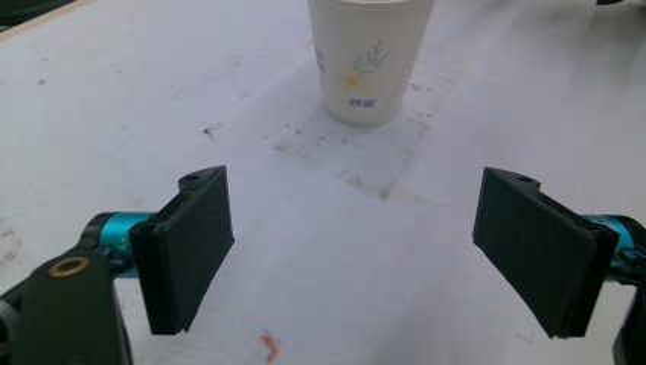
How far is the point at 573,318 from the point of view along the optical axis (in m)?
0.07

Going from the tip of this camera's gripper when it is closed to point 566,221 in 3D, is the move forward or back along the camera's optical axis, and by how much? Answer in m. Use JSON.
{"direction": "back", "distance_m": 0.042}

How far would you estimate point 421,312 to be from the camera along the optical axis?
140 millimetres

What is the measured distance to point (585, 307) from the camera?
6.8 cm

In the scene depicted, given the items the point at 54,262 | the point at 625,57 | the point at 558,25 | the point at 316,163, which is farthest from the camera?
the point at 558,25

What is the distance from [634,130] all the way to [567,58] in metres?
0.09

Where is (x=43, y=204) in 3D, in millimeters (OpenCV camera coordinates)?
(-154, 13, 181)

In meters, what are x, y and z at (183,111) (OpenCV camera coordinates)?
(-0.098, -0.050, 0.235)

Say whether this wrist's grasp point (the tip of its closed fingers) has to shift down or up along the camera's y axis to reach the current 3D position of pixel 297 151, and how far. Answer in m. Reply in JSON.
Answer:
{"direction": "up", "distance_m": 0.026}

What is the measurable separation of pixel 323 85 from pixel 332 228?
96 millimetres

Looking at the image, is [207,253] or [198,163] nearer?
[207,253]

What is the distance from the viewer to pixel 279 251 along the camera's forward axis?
0.16 m

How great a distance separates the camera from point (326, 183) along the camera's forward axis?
7.43 inches

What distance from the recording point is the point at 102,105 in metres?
0.24

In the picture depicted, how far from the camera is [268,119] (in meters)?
0.23

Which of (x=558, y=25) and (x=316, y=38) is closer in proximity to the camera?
(x=316, y=38)

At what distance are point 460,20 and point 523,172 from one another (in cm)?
18.4

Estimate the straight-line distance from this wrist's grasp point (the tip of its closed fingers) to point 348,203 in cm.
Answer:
6.7

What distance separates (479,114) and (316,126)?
11.4 centimetres

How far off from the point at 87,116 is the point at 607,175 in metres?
0.34

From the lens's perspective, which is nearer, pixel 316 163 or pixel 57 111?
pixel 316 163

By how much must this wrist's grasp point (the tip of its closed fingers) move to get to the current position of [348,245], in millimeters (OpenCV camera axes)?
(2, 25, 50)

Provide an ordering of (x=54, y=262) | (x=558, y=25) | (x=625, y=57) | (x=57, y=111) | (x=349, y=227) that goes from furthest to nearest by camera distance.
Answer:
(x=558, y=25)
(x=625, y=57)
(x=57, y=111)
(x=349, y=227)
(x=54, y=262)

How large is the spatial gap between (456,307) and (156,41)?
31.7cm

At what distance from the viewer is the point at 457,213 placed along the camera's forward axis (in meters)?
0.17

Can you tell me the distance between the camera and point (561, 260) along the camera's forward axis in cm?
7.1

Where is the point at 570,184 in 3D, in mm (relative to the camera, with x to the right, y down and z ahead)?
(142, 2, 186)
